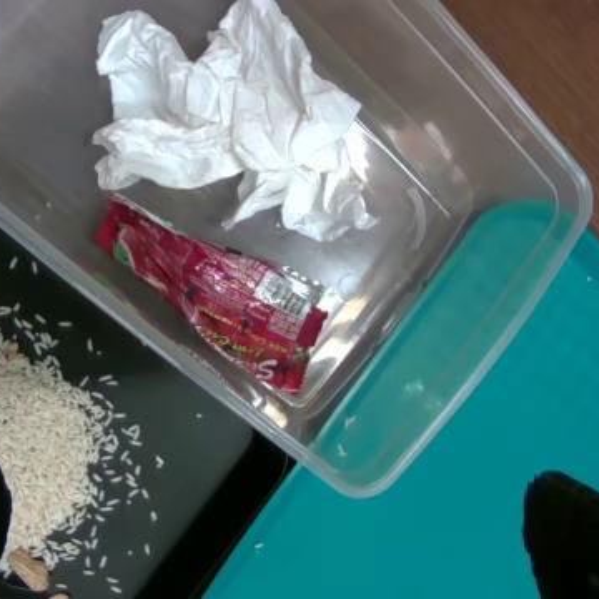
Distance from the claw tips to the red wrapper is estimated at 213 millimeters.
